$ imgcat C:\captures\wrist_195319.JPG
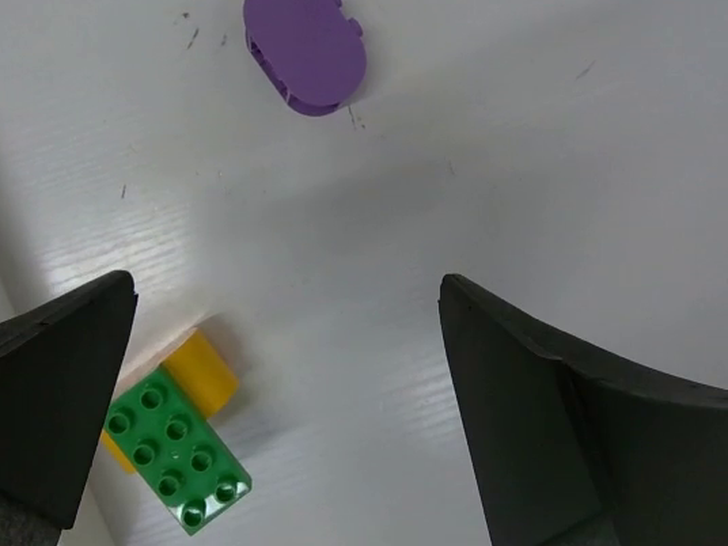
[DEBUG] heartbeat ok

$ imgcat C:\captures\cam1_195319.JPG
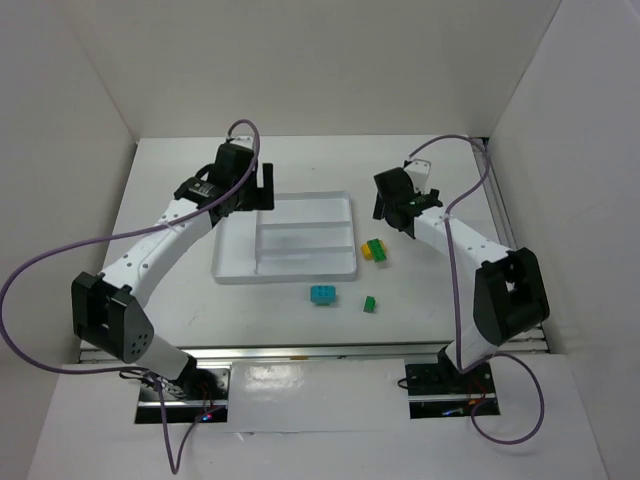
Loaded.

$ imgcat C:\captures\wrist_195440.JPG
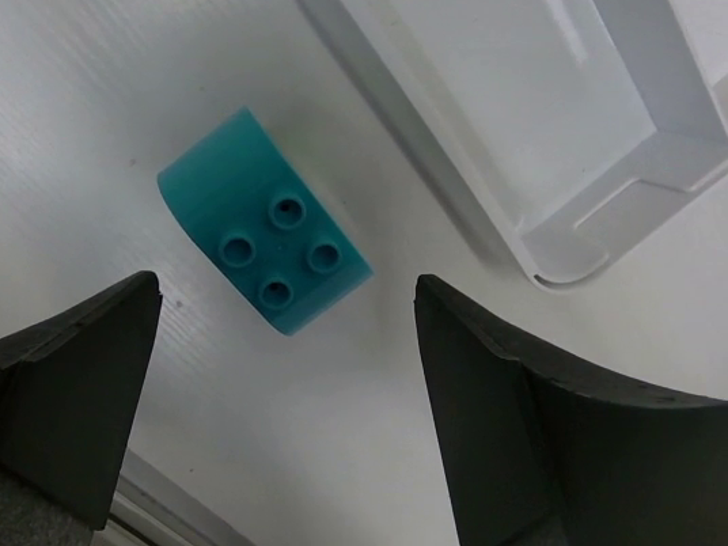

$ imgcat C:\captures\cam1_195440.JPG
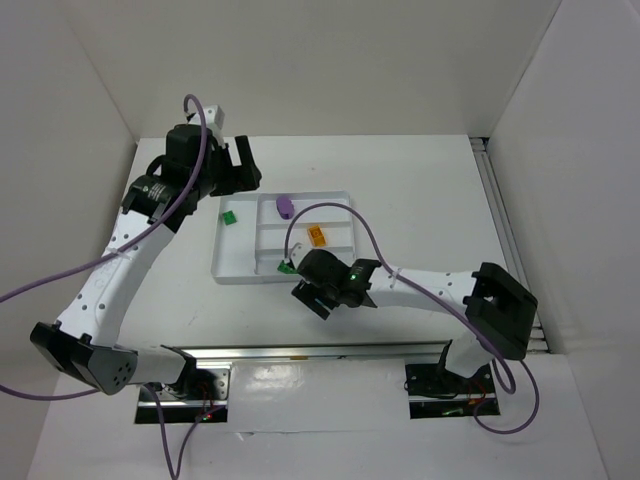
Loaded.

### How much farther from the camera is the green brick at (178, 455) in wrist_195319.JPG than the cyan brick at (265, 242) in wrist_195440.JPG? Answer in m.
0.076

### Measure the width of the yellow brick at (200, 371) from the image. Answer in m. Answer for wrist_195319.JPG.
0.032

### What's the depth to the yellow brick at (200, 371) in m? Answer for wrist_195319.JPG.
0.227

